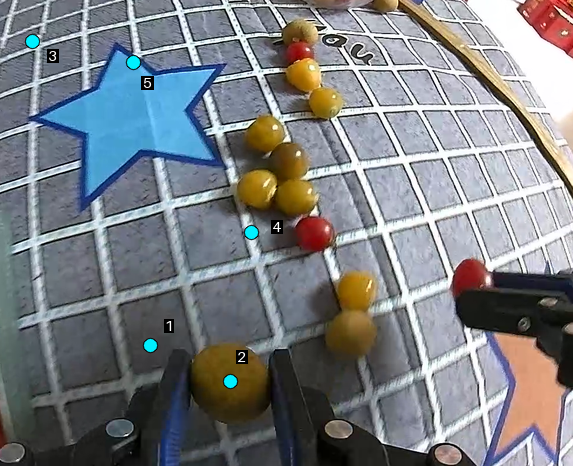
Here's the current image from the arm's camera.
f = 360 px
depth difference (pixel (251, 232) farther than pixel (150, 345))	31mm
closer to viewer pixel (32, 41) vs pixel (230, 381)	pixel (230, 381)
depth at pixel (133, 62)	214mm
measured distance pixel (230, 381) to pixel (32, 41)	291mm
